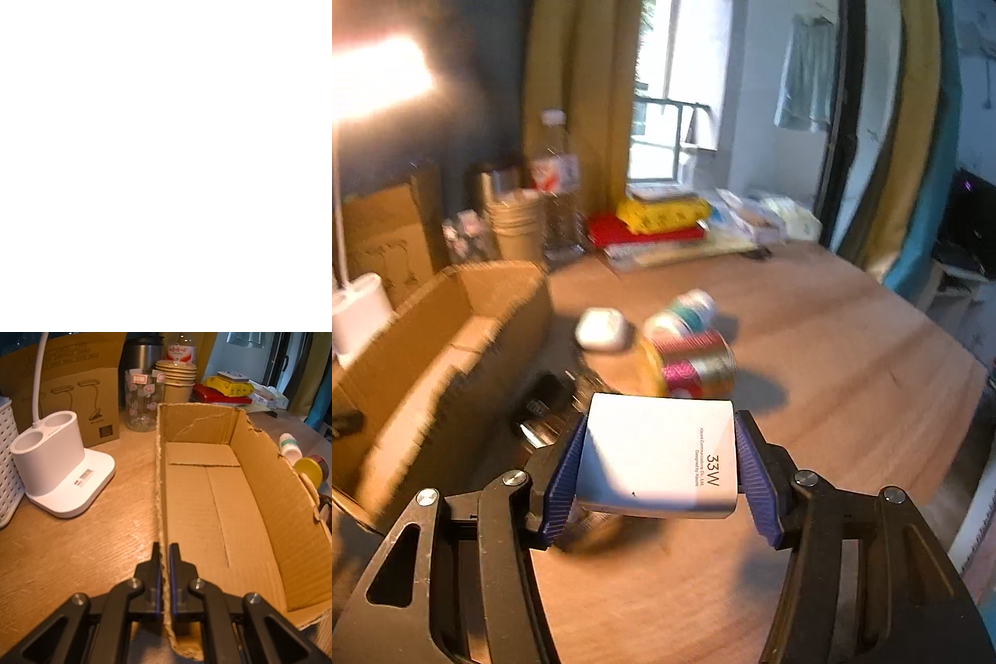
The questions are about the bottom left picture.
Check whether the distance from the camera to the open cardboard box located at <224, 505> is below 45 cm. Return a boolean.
True

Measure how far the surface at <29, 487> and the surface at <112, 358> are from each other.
~18.6 cm.

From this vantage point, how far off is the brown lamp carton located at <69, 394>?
~17.8 cm.

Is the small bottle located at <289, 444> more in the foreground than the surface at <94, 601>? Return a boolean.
False

